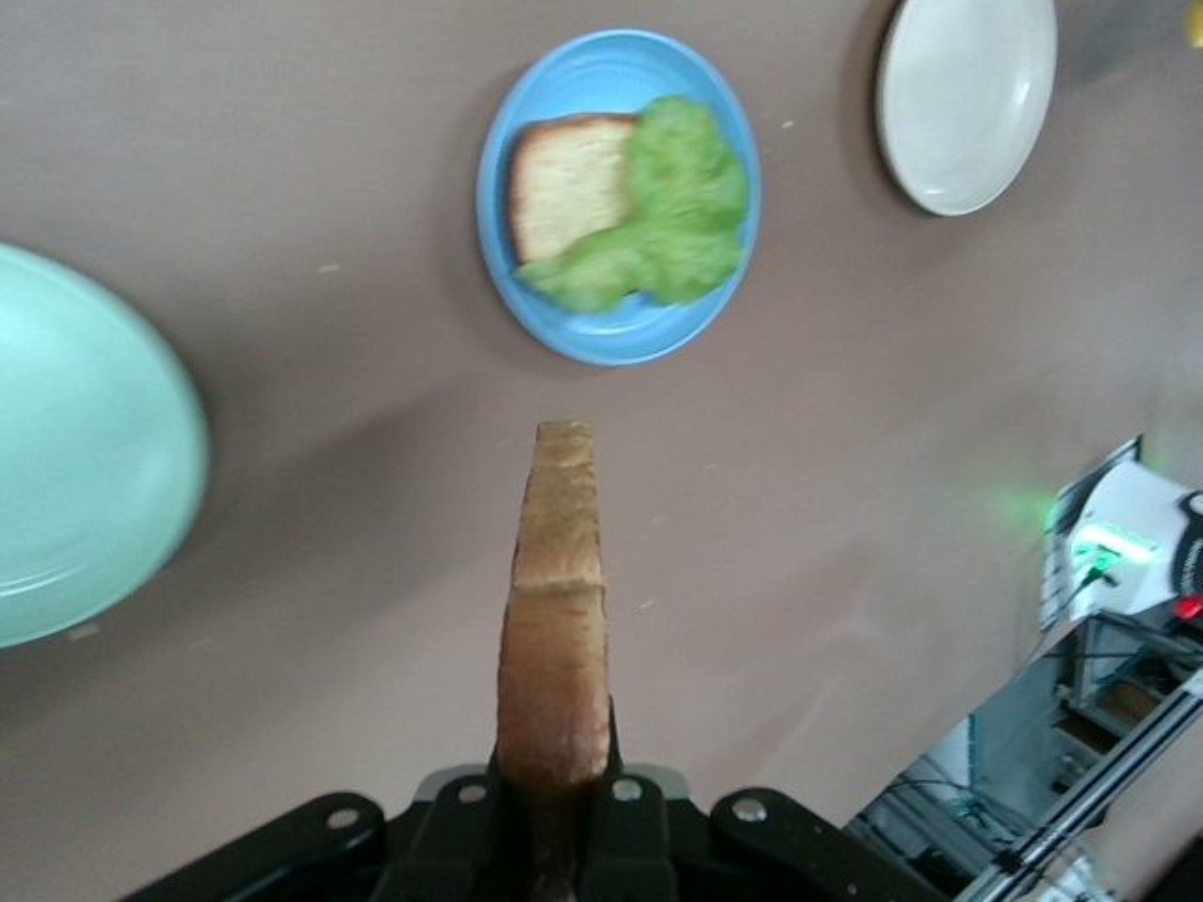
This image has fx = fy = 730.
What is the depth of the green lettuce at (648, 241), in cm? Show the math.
Real size ≈ 14.6 cm
Edge pixels: (592, 312), (727, 143)
Size in pixels = sqrt((727 - 592)^2 + (312 - 143)^2) = 216 px
Distance from the camera = focal length * real size / size in pixels = 730 * 14.6 / 216 = 49.3 cm
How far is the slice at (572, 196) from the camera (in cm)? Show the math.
Real size ≈ 7.3 cm
Edge pixels: (572, 117), (572, 243)
Size in pixels = 243 - 117 = 126 px
Distance from the camera = focal length * real size / size in pixels = 730 * 7.3 / 126 = 42.3 cm
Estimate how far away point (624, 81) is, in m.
0.45
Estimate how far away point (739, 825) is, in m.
0.11
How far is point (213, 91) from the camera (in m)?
0.35
